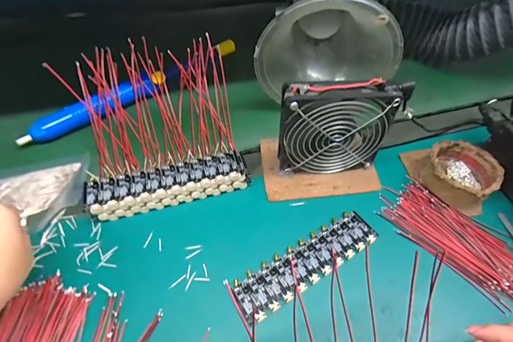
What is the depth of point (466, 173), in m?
0.37
